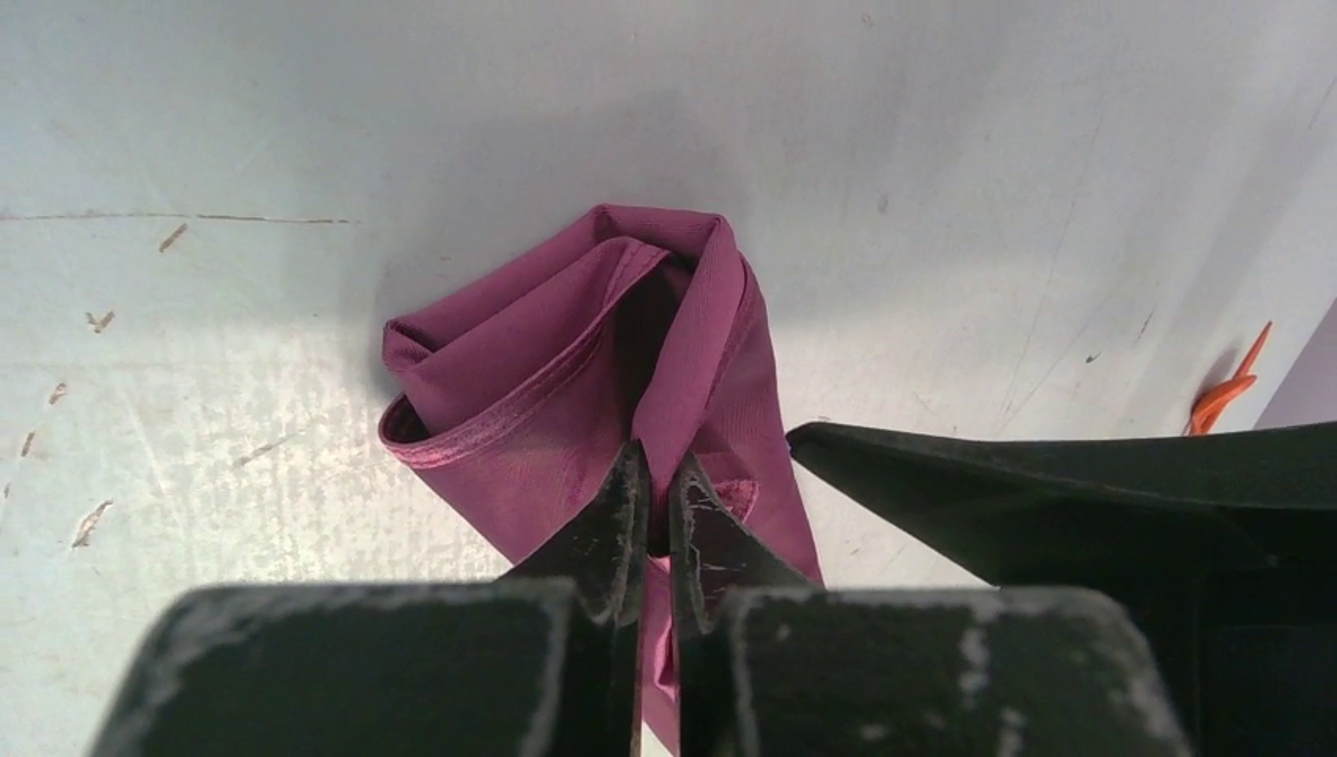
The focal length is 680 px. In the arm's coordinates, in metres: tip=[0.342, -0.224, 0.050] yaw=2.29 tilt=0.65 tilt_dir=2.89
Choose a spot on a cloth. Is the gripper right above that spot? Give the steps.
Cloth: at (596, 347)
Where the gripper would land: (627, 425)
Offset right in the image ≈ -0.007 m
Offset up in the image ≈ 0.024 m
Image right, in the arm's axes = (cos(yaw), sin(yaw)) = (cos(2.29), sin(2.29)) = (-0.659, 0.752)
Image up, in the arm's axes = (-sin(yaw), cos(yaw)) = (-0.752, -0.659)
Move = offset right * image right + offset up * image up = -0.007 * (-0.659, 0.752) + 0.024 * (-0.752, -0.659) = (-0.013, -0.021) m
Goal = tip + move = (0.342, -0.224) + (-0.013, -0.021) = (0.329, -0.245) m
Distance to move = sqrt((-0.013)^2 + (-0.021)^2) = 0.025 m
Lined up (within 0.02 m)? 0.025 >= 0.02, so no
